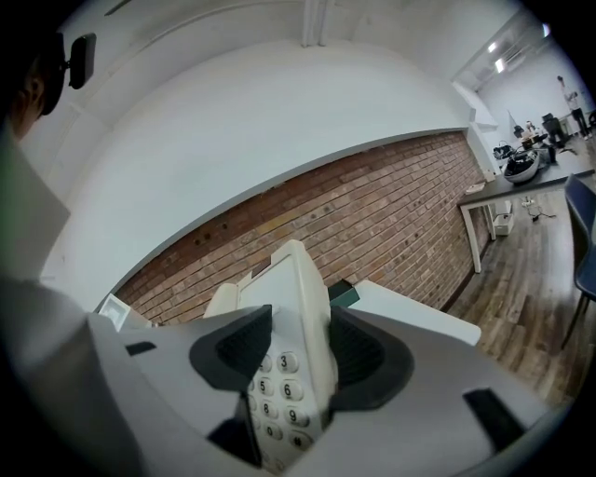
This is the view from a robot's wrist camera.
### Need depth of the spot at pixel (x=209, y=313) from the camera. I need it in cm. Roughly is fine. Tell me briefly.
Estimated at 13 centimeters.

### Need depth of the brick wall at pixel (x=372, y=224) from the camera. I need it in cm. Roughly is fine. Tell me briefly.
Estimated at 78 centimeters.

### Need depth of the spot at pixel (x=324, y=128) from the camera. I need it in cm. Roughly is fine. Tell me briefly.
Estimated at 63 centimeters.

### Need depth of the spot at pixel (x=172, y=229) from the camera. I need it in cm. Roughly is fine. Tell me briefly.
Estimated at 55 centimeters.

### Need depth of the spot at pixel (x=219, y=284) from the camera. I need it in cm. Roughly is fine. Tell me briefly.
Estimated at 70 centimeters.

### Need depth of the spot at pixel (x=381, y=192) from the camera. I need it in cm. Roughly is fine. Tell me briefly.
Estimated at 79 centimeters.

### Who's farther from the camera here, the spot at pixel (x=214, y=158) or the spot at pixel (x=207, y=254)? Tell me briefly.
It's the spot at pixel (x=207, y=254).

